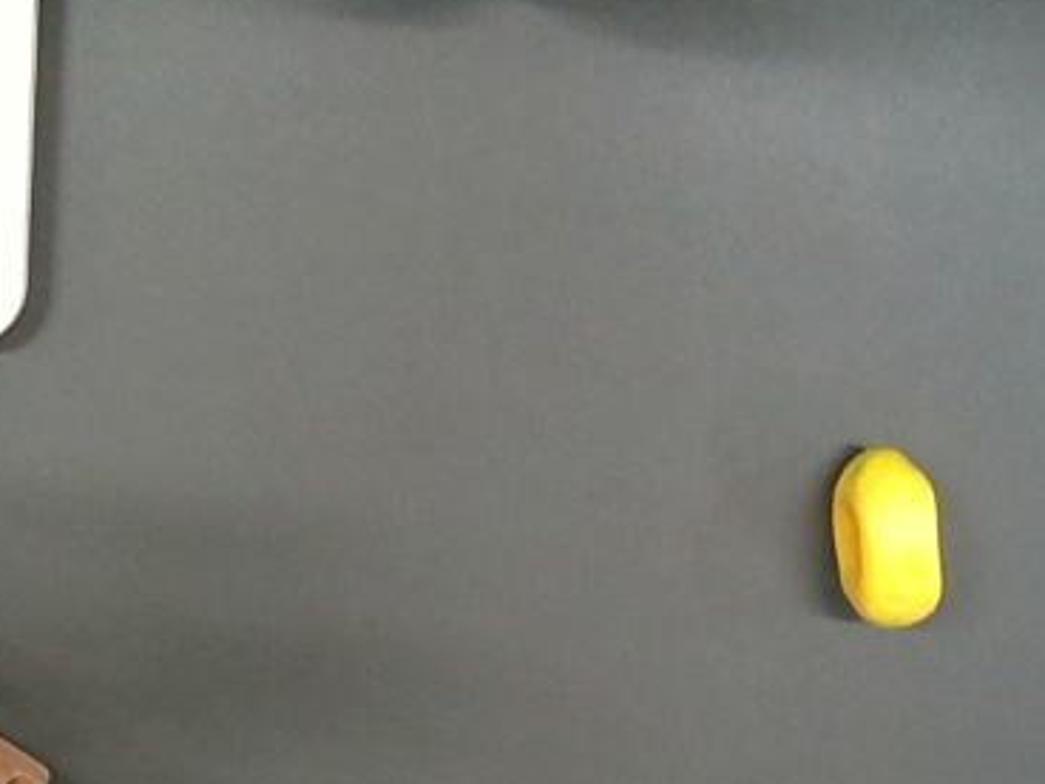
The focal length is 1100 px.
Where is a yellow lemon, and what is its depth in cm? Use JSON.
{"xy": [887, 535], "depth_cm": 49.7}
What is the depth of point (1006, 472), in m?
0.535
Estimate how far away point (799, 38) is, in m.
0.489
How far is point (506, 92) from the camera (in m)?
0.500
